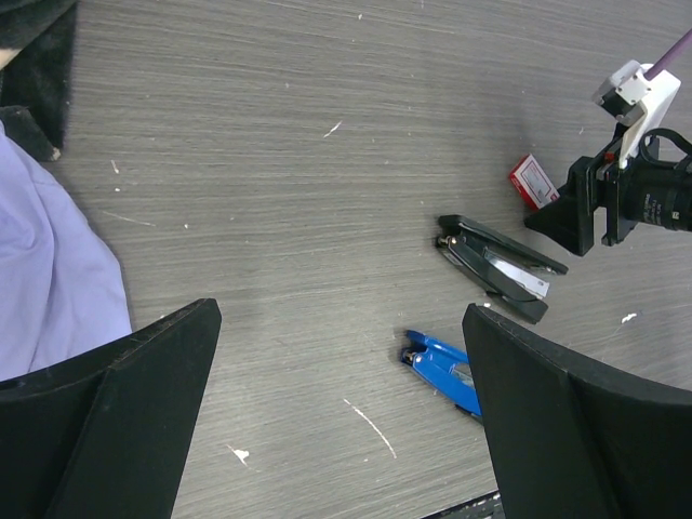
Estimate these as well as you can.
Prompt: What's the camera's distance to pixel (x=325, y=388)?
Response: 37.2 cm

Prompt: Report the point-to-point distance between pixel (x=351, y=398) and pixel (x=568, y=195).
Response: 28.0 cm

Prompt: Distance, pixel (x=521, y=137) to pixel (x=325, y=388)?
Response: 35.8 cm

Prompt: whats closer to the camera pixel (x=521, y=137) or pixel (x=351, y=398)
Response: Pixel (x=351, y=398)

Prompt: Not the pixel distance, the real one: how far is pixel (x=186, y=358) from pixel (x=451, y=66)?
Response: 44.4 cm

Prompt: Please tell me the depth of pixel (x=186, y=358) as seen from the camera.
Response: 11.8 cm

Prompt: camera to pixel (x=568, y=195) distance pls
Response: 40.3 cm

Prompt: Find the depth of pixel (x=497, y=214).
Response: 46.7 cm

